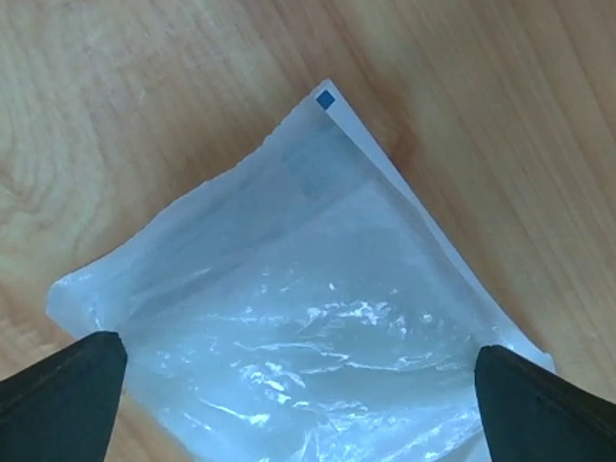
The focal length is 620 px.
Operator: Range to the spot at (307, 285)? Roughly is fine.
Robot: 15 centimeters
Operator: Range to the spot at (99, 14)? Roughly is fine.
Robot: 14 centimeters
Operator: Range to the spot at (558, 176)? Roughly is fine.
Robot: 15 centimeters
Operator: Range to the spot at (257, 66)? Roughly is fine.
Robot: 14 centimeters
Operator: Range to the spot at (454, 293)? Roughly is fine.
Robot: 15 centimeters
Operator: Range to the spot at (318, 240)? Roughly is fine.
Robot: 14 centimeters
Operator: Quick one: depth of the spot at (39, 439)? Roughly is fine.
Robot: 10 centimeters
